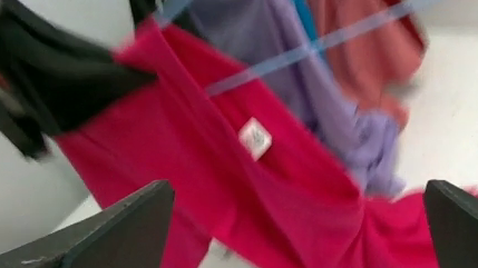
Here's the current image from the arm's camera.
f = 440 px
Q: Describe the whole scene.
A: Several pieces of fabric hang or lie bunched together against a pale background, with a bright pinkish-red one in front and purple-grey and rusty-red ones behind. A light blue strip runs diagonally across the view, and a blurry black object is at the left. Two dark gripper tips show at the lower edges.
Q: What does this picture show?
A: A close-up from a gripper's camera shows colorful pieces of fabric, the nearest one pinkish-red, with a blurry black object at the left.
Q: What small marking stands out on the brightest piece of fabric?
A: A small white patch
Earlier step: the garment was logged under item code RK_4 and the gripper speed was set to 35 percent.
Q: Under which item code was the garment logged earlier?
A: The garment was logged under item code RK_4.
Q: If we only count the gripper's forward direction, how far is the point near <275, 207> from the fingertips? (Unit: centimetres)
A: 11.9
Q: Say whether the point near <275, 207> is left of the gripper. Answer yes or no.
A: yes
